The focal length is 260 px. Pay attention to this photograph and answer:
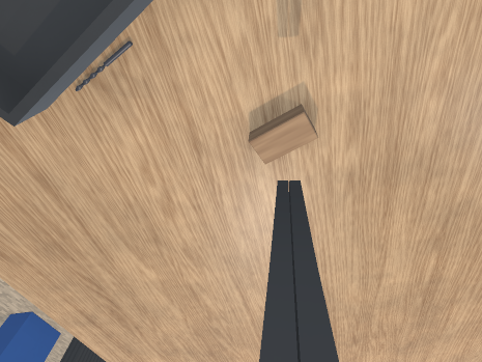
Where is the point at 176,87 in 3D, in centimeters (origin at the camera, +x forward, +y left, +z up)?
(19.6, 4.7, 7.3)

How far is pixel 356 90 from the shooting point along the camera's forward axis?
18.3 cm

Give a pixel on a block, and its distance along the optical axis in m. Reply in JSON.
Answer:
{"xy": [283, 134], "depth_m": 0.194}

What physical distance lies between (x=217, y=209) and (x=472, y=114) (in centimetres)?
24.8

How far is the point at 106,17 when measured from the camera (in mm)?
144

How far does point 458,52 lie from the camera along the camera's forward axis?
0.16 metres

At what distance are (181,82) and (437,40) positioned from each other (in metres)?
0.19

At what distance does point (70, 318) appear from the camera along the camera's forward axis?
0.43m

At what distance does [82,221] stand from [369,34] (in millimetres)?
319

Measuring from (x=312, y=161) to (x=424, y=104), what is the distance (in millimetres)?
103

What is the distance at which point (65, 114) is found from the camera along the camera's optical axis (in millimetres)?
220

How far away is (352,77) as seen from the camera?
0.18 m

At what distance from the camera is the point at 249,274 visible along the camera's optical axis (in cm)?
34.2

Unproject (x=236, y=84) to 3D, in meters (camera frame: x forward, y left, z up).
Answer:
(0.190, 0.002, 0.075)

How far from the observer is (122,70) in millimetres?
192
